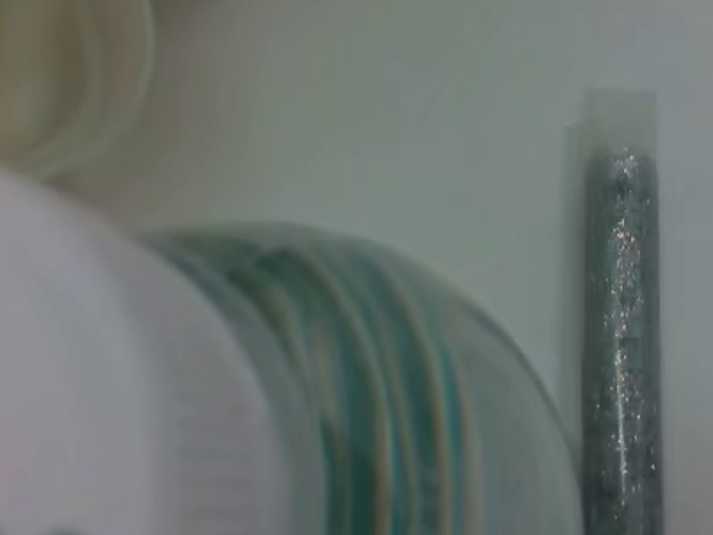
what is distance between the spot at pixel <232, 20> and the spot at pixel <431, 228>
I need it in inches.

3 in

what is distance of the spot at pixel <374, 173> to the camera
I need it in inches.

9 in

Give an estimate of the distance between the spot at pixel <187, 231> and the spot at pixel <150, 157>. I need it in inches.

1 in

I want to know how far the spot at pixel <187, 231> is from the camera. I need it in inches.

9 in

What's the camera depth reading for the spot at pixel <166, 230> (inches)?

9 in

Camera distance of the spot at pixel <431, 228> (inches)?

9 in

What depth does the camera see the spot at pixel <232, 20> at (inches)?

10 in

